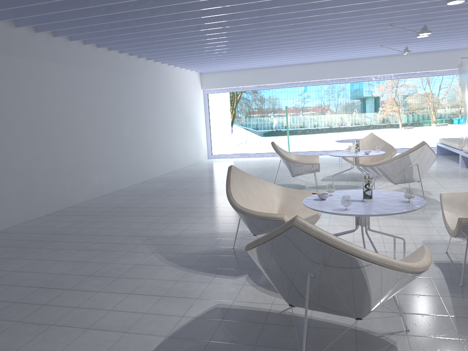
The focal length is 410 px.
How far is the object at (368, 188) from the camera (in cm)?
281.5
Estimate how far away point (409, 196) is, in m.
2.685
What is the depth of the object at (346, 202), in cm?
261.1
